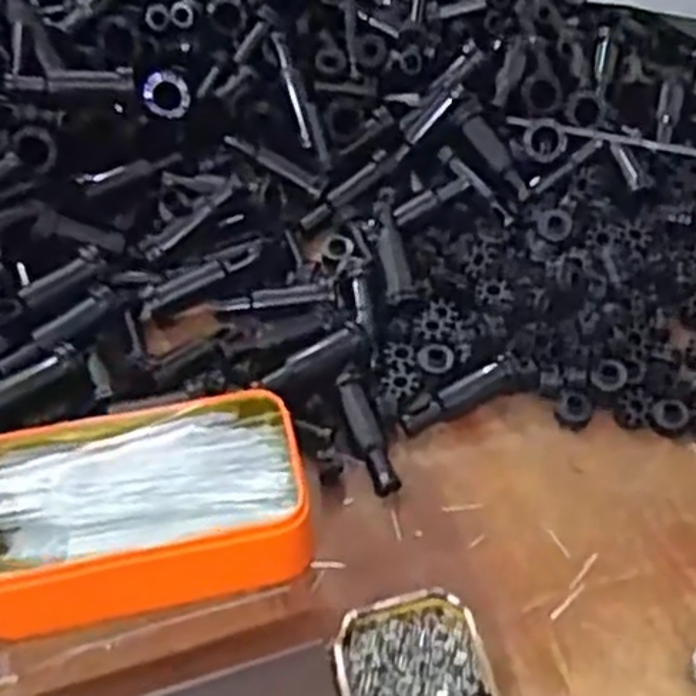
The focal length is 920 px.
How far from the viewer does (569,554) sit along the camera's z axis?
1.368 ft

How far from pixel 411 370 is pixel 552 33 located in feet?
0.88

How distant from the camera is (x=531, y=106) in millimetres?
554

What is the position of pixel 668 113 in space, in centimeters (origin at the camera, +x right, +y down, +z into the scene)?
(19.7, -14.2, 56.4)

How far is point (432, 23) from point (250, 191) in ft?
0.55

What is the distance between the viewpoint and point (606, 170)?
1.752ft

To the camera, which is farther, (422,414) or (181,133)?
(181,133)

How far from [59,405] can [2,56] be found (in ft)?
0.69

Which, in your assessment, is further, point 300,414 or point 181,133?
point 181,133

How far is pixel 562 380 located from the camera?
1.530 ft

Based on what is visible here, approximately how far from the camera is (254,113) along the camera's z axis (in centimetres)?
56.2

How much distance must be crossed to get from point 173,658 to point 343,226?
263mm

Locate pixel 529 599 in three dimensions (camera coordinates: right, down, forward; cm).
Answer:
(8.3, 11.5, 40.4)

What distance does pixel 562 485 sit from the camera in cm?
44.1

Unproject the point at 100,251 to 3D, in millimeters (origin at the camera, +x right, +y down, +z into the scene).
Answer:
(-125, -47, 498)

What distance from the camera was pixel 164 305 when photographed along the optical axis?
0.51m

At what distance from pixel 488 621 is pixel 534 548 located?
0.04 meters

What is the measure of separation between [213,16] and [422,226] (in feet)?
0.60

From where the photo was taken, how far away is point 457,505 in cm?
43.8

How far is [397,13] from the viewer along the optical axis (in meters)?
0.59
